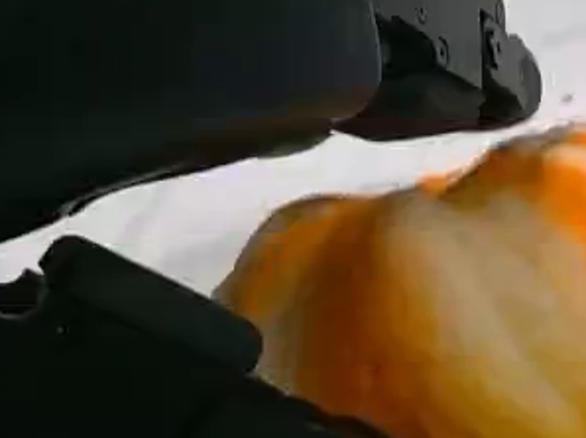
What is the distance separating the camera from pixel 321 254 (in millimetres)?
143

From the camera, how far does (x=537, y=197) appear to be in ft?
0.455

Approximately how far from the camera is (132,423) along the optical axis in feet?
0.296

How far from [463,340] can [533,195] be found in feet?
0.111

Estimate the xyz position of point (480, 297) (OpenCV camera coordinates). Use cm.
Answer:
(3.1, 1.3, 12.7)

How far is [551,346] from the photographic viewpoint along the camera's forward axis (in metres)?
0.126

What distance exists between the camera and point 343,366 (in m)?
0.130

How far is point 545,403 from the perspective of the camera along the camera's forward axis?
12.3cm

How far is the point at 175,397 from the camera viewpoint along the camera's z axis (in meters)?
0.093

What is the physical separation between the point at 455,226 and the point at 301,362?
36 millimetres

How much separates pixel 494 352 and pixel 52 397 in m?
0.069

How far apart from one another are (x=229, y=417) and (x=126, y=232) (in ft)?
0.696

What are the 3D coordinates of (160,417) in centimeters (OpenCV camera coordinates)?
(-1.5, 2.3, 9.2)

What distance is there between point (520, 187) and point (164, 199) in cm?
18.9

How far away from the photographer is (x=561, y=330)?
0.415 ft

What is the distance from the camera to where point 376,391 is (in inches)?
4.93

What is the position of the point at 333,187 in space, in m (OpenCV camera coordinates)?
(0.014, -0.010, 0.258)
